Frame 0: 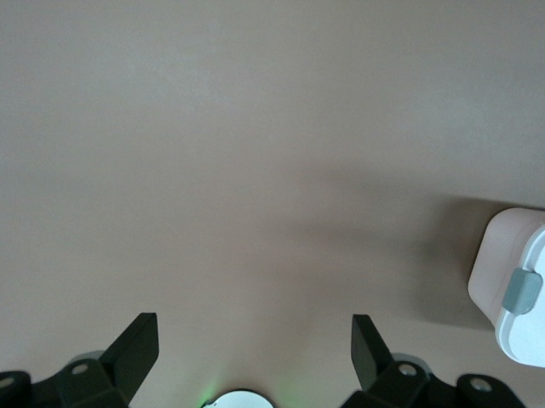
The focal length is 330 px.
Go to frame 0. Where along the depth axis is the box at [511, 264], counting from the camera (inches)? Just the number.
19.3
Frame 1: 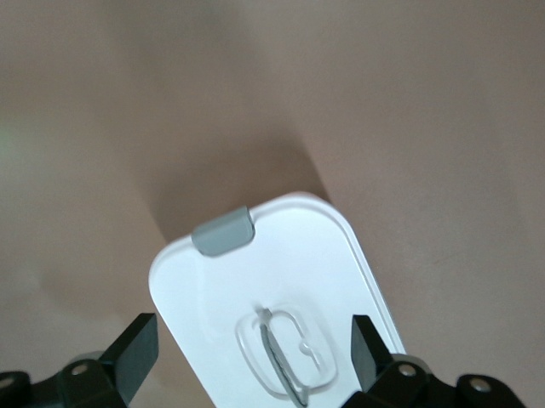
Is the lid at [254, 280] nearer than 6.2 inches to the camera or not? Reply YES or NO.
NO
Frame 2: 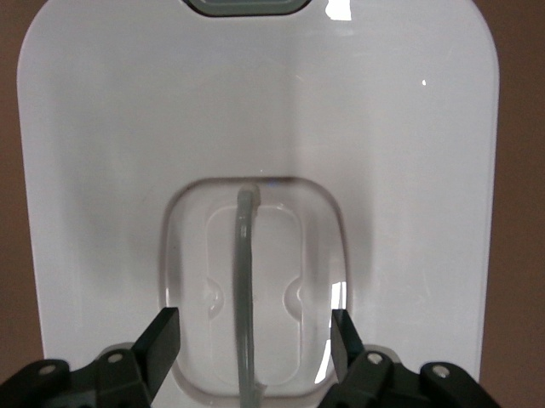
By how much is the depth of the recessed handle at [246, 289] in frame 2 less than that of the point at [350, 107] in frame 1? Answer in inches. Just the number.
10.5
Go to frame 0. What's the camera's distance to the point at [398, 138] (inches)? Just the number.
22.1
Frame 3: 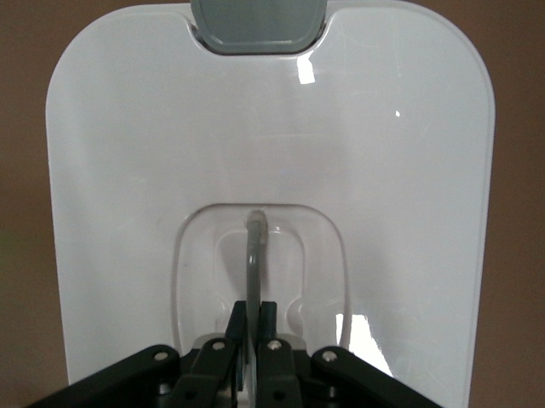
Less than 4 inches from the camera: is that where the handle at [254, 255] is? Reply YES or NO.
NO
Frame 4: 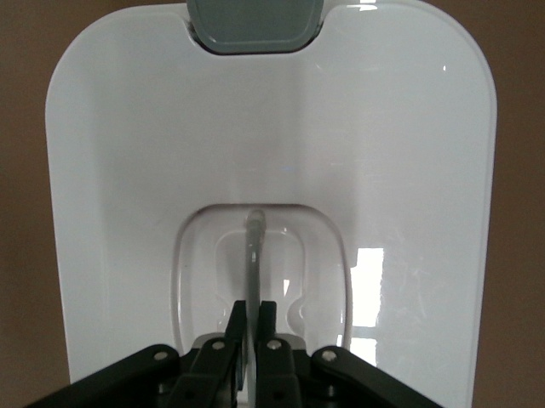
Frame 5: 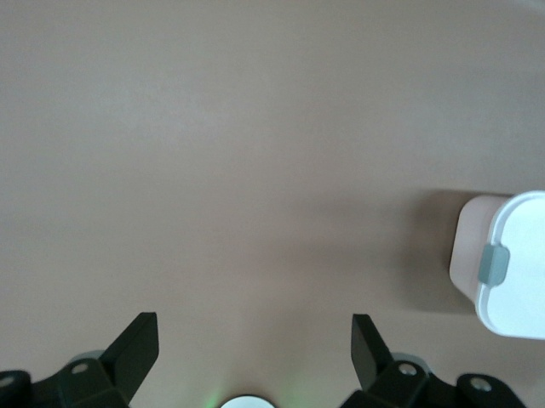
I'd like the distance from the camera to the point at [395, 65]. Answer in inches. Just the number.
23.8
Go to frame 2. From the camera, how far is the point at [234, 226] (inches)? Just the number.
6.5
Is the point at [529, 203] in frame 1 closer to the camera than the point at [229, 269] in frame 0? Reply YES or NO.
YES
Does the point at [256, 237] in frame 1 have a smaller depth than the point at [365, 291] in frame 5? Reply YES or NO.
YES
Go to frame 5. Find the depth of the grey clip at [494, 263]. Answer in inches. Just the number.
19.7
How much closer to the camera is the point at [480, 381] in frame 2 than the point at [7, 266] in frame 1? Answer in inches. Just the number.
15.1
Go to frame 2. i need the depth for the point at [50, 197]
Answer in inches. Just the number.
6.4
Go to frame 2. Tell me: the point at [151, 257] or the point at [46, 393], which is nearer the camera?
point at [46, 393]
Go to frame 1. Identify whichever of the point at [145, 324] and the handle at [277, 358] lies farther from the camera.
handle at [277, 358]
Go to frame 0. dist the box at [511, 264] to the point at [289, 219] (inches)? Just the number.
13.9
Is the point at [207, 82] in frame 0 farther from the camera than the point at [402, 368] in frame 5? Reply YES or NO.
YES
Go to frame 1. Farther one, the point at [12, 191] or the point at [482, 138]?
point at [12, 191]
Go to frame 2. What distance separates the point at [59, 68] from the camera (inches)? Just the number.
6.0
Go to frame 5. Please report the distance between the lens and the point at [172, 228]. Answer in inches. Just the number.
25.2
